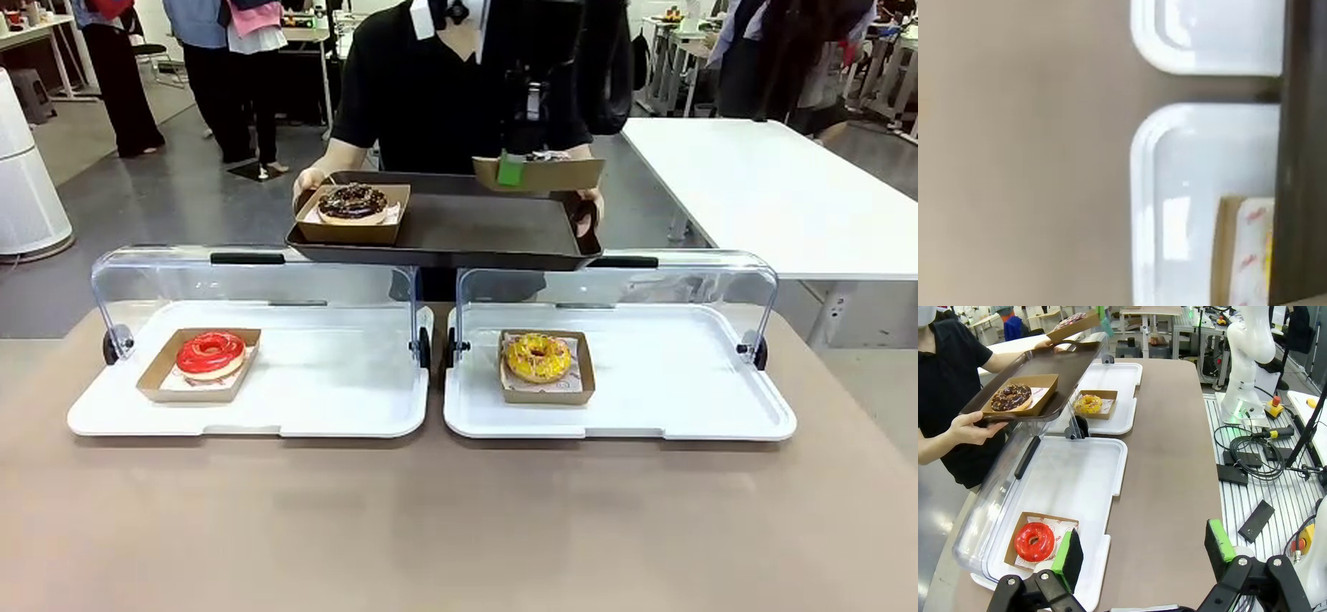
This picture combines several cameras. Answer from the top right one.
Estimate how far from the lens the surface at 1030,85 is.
48.4 centimetres
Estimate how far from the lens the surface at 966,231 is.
50.8 centimetres
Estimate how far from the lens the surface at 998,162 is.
49.6 centimetres
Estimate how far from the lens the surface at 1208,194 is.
46.4 centimetres
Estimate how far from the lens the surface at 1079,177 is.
48.7 centimetres
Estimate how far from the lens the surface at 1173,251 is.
47.6 centimetres
